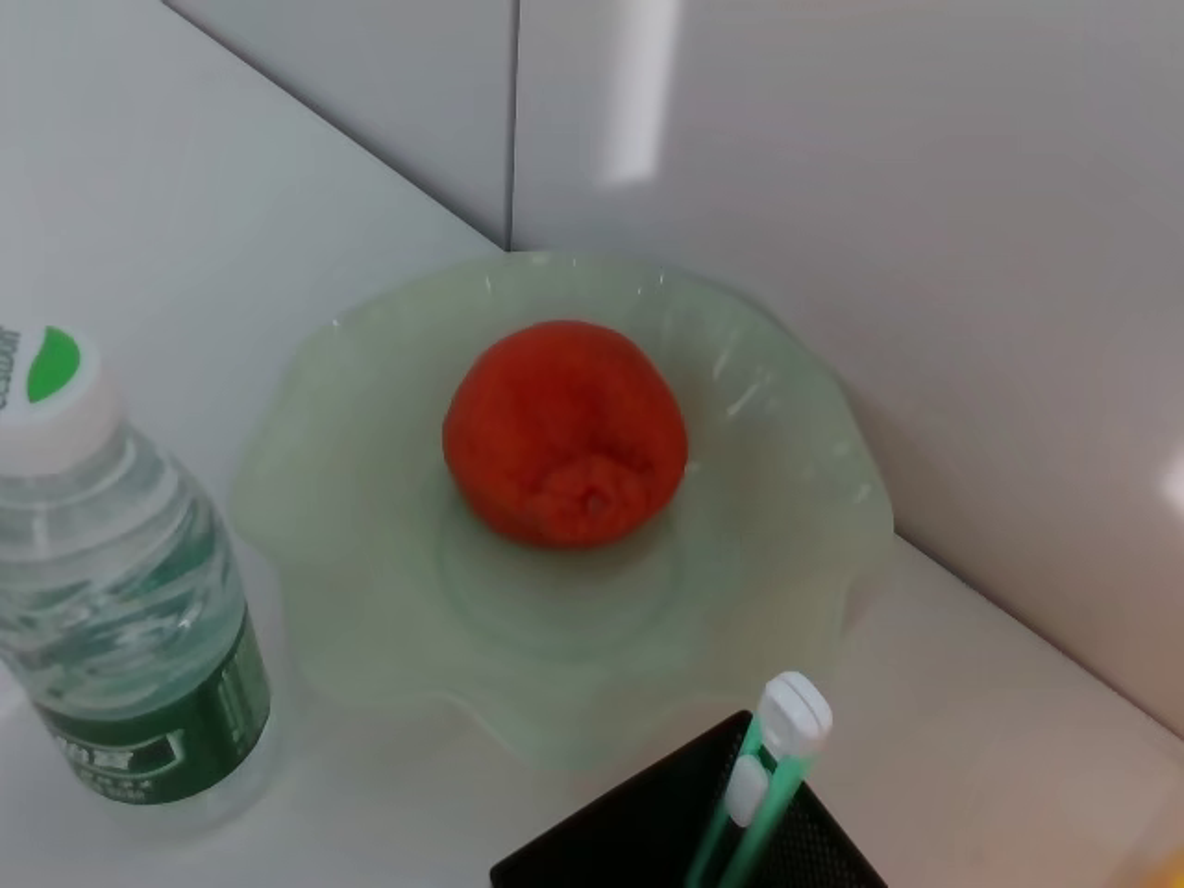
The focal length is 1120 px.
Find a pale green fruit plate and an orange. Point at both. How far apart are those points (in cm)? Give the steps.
Pale green fruit plate: at (350, 609), depth ≈ 39.8 cm
Orange: at (565, 433), depth ≈ 39.2 cm
Difference in the image plane ≈ 9.8 cm
Depth difference = 39.8 - 39.2 = 0.6 cm
Total distance = √(difference in the image plane² + depth difference²) = √(9.8² + 0.6²) = 9.8 cm
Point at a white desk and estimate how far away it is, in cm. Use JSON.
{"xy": [128, 224], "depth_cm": 52.2}
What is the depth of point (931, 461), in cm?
42.0
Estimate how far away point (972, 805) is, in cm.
37.5
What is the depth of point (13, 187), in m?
0.531
